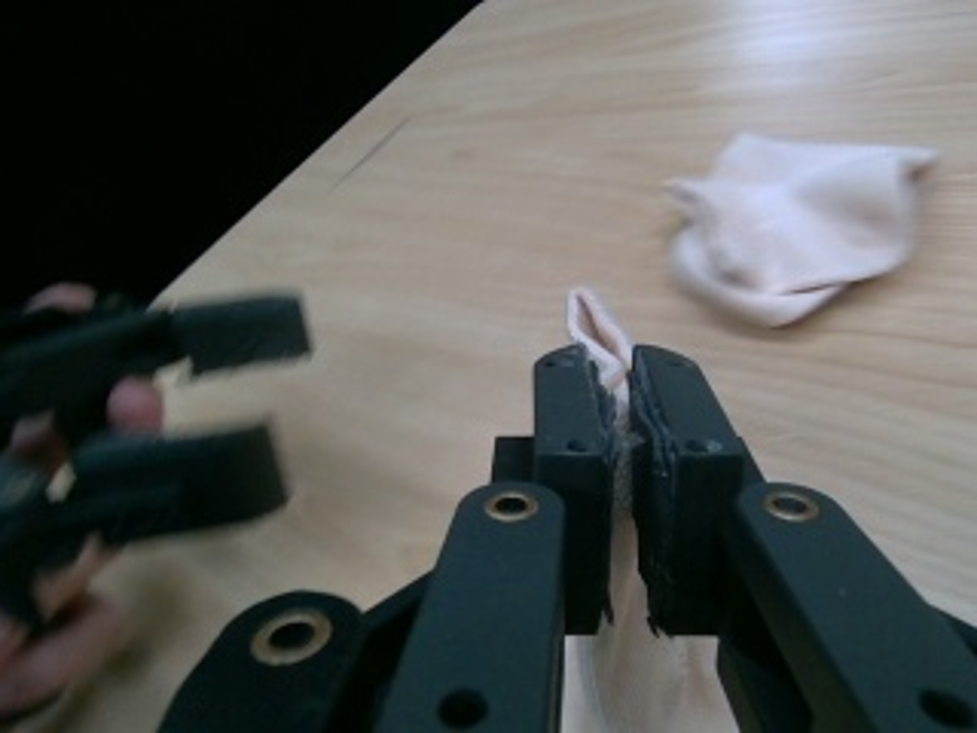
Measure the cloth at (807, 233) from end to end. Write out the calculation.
Real size ~ 7.8 cm
Edge pixels: (688, 222), (910, 243)
Size in the image = sqrt((910 - 688)**2 + (243 - 222)**2) = 223 px
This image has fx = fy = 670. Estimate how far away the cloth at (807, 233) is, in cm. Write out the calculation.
Depth = focal length * real size / size in the image = 670 * 7.8 / 223 = 23.4 cm
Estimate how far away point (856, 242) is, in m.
0.225
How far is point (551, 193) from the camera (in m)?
0.343
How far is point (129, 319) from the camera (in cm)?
19.9
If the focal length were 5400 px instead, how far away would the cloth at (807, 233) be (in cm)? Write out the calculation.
Depth = focal length * real size / size in the image = 5400 * 7.8 / 223 = 188.9 cm
